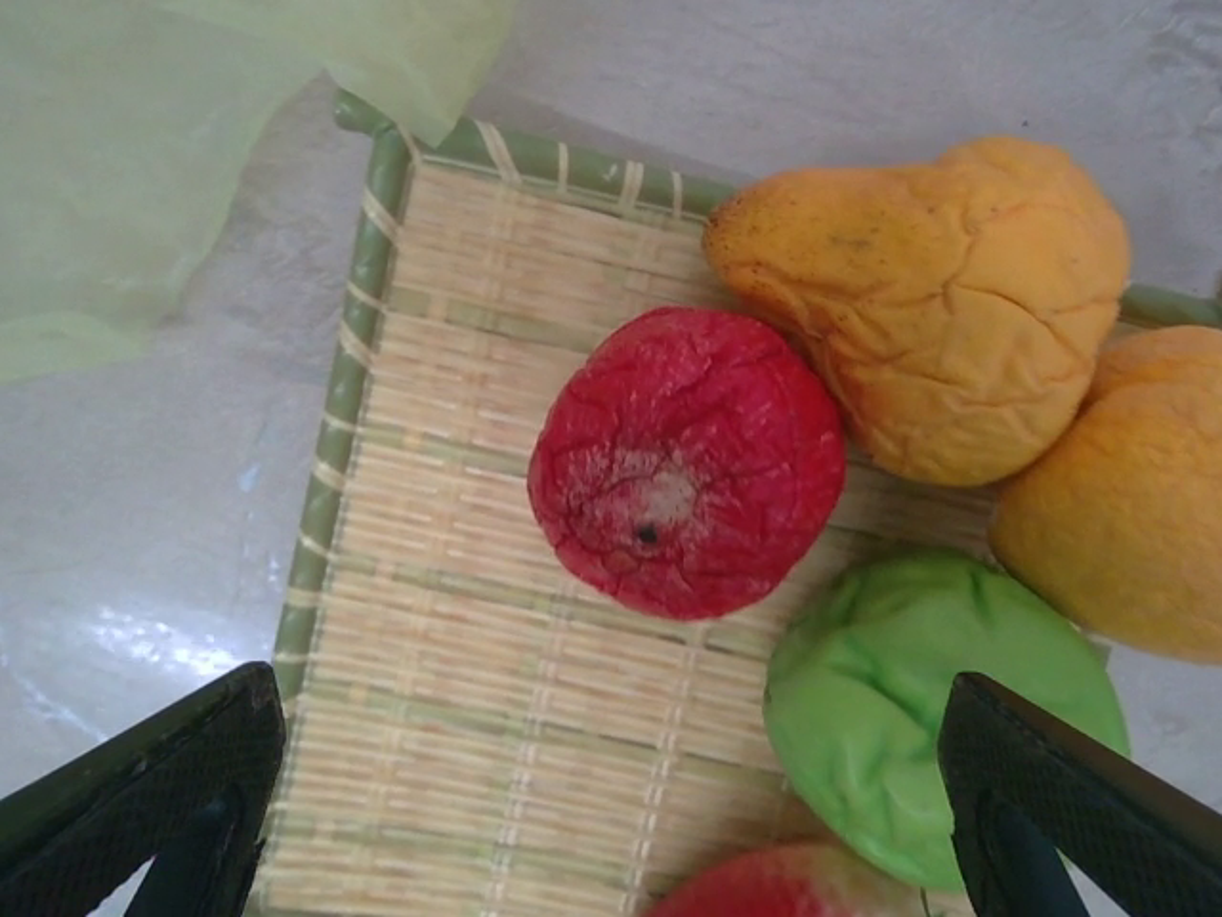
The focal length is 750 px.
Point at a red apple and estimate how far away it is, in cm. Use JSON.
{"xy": [684, 478], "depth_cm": 13.2}
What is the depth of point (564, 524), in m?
0.145
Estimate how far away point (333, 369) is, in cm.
18.8
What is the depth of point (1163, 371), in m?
0.140
